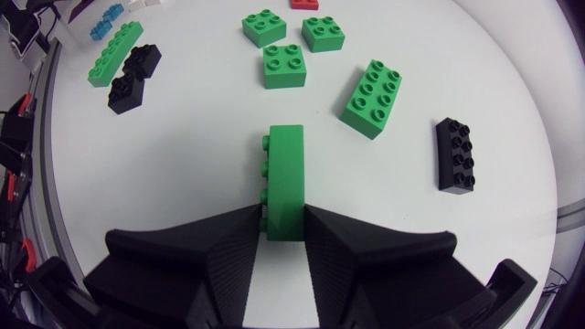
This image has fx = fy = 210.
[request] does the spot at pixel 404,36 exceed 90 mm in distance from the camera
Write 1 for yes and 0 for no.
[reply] 1
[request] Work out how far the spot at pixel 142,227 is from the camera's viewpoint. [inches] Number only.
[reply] 4.9
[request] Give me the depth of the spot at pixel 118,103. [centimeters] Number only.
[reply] 14.0
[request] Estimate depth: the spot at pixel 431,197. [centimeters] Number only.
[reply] 13.7
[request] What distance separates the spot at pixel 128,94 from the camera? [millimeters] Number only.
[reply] 139
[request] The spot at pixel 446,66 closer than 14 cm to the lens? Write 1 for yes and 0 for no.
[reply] 0
